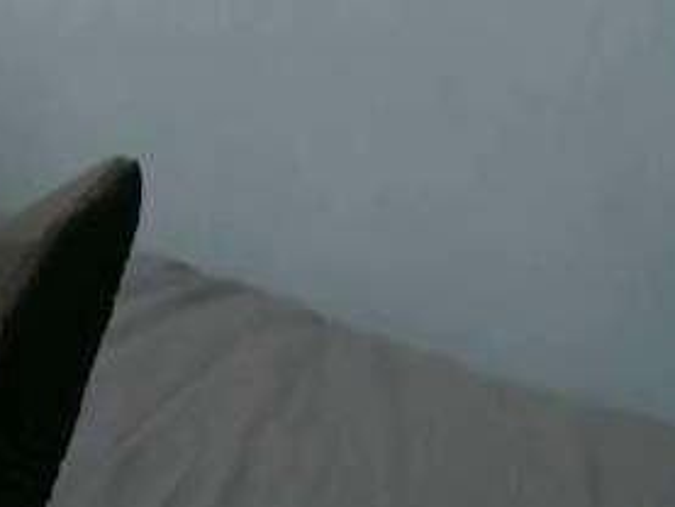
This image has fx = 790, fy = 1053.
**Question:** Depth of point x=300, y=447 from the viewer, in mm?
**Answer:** around 573 millimetres

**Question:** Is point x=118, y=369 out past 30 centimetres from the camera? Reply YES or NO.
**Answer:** YES

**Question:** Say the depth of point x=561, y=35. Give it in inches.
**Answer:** around 29.4 inches

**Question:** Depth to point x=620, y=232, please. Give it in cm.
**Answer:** around 76.2 centimetres

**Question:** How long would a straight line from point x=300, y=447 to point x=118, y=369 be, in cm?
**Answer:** around 15.8 centimetres

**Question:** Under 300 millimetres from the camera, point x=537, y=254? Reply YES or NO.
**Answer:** NO

